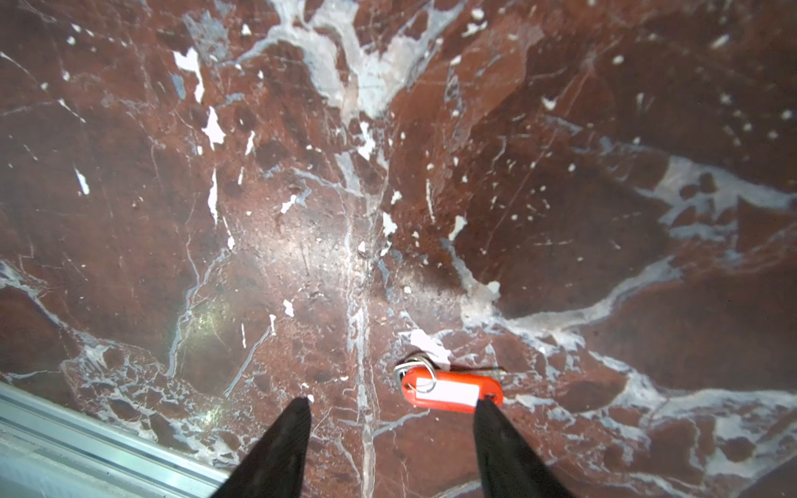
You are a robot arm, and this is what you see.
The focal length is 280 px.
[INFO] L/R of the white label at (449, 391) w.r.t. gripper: right
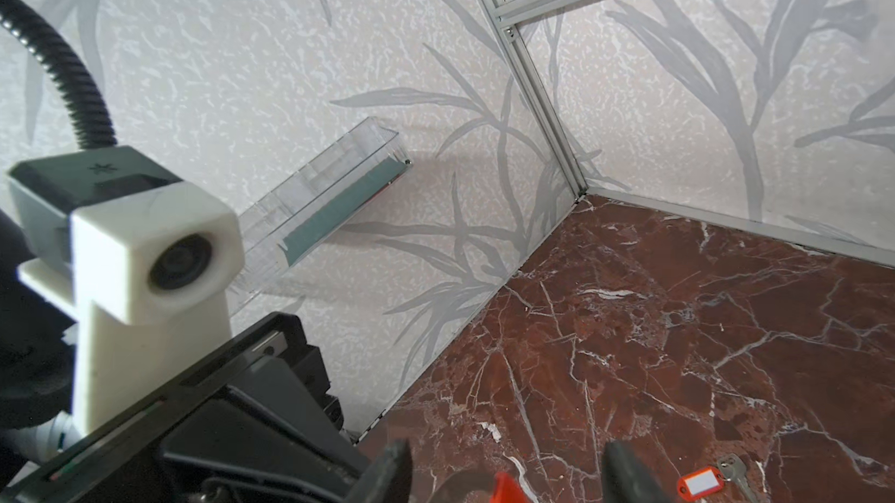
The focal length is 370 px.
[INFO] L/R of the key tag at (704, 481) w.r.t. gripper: right
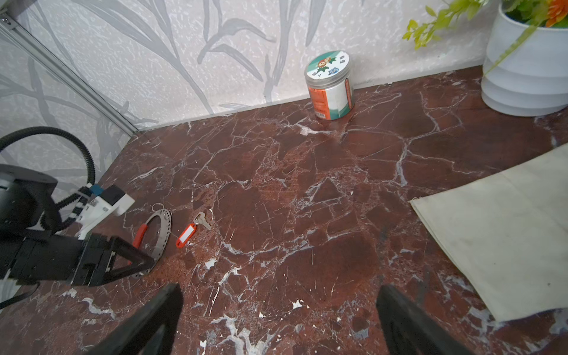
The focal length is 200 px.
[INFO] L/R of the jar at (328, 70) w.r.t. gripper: right
